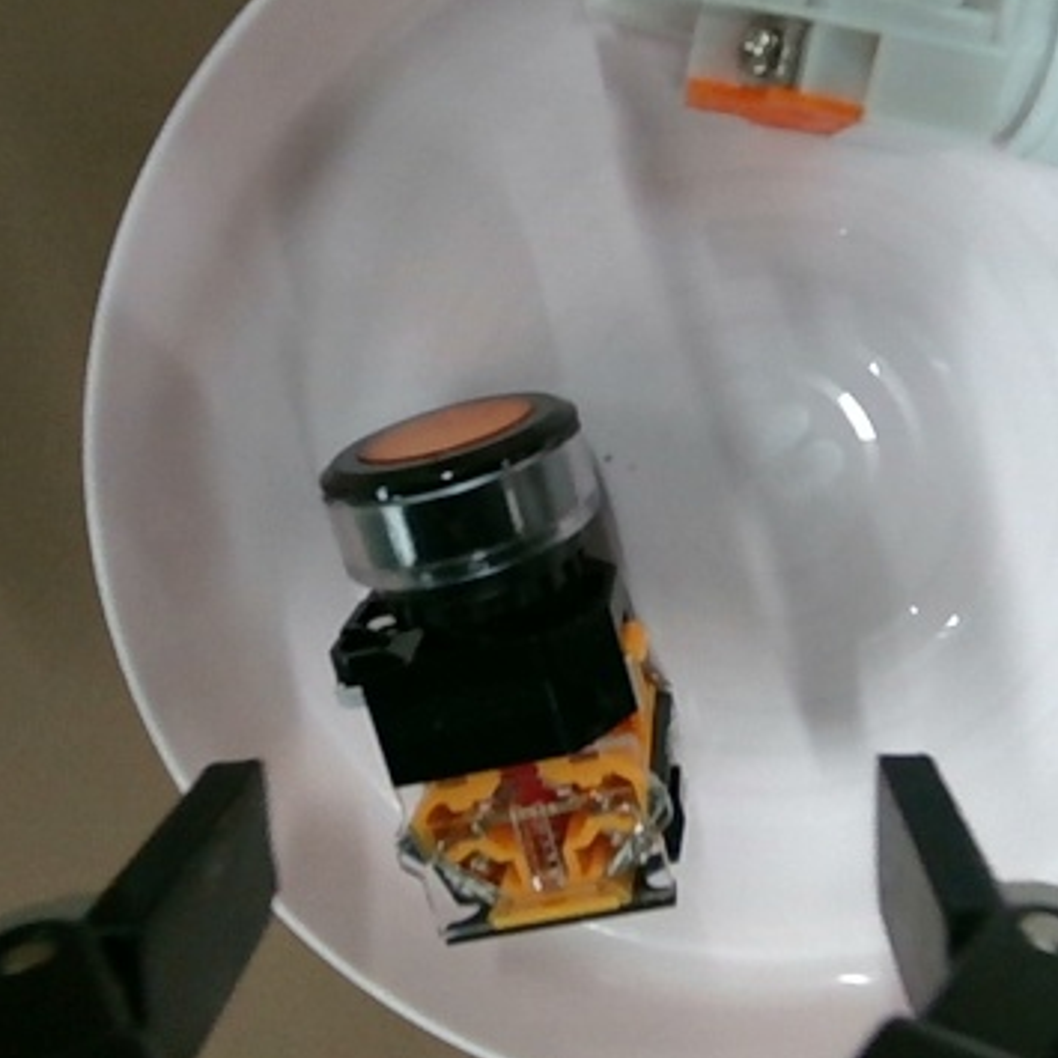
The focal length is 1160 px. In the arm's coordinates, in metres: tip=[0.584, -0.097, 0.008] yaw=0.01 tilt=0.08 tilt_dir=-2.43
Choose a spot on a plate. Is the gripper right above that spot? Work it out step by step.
Plate: at (1032, 540)
Where the gripper would land: (572, 788)
Error right in the picture ≈ 0.067 m
Error up in the picture ≈ 0.032 m
Picture right, in the arm's axes = (cos(yaw), sin(yaw)) = (cos(0.01), sin(0.01)) = (1.000, 0.010)
Picture up, in the arm's axes = (-sin(yaw), cos(yaw)) = (-0.010, 1.000)
Move = error right * picture right + error up * picture up = 0.067 * (1.000, 0.010) + 0.032 * (-0.010, 1.000) = (0.067, 0.033) m
Target = tip + move = (0.584, -0.097) + (0.067, 0.033) = (0.651, -0.064) m
Length of the move = sqrt(0.067^2 + 0.033^2) = 0.075 m
Lined up (within 0.02 m)? 0.075 >= 0.02, so no
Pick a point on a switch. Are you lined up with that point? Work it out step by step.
Switch: at (484, 645)
Where the gripper would land: (572, 788)
Error right in the picture ≈ -0.009 m
Error up in the picture ≈ 0.027 m
Picture right, in the arm's axes = (cos(yaw), sin(yaw)) = (cos(0.01), sin(0.01)) = (1.000, 0.010)
Picture up, in the arm's axes = (-sin(yaw), cos(yaw)) = (-0.010, 1.000)
Move = error right * picture right + error up * picture up = -0.009 * (1.000, 0.010) + 0.027 * (-0.010, 1.000) = (-0.009, 0.027) m
Target = tip + move = (0.584, -0.097) + (-0.009, 0.027) = (0.575, -0.070) m
Length of the move = sqrt((-0.009)^2 + 0.027^2) = 0.028 m
Lined up (within 0.02 m)? 0.028 >= 0.02, so no
